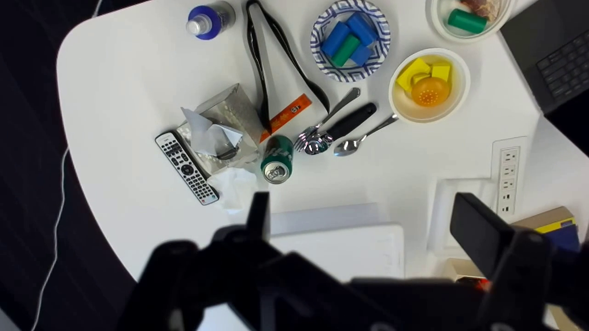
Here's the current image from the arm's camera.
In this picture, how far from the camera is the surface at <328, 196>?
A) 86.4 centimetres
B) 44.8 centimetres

A

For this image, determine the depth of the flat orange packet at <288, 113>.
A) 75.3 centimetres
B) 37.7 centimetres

A

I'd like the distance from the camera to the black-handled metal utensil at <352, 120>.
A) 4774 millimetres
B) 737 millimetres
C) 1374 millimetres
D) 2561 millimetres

B

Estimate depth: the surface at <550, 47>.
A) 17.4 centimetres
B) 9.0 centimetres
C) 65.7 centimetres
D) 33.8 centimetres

C

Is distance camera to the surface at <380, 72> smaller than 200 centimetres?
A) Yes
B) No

A

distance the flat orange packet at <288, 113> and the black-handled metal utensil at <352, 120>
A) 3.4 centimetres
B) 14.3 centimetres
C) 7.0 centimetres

B

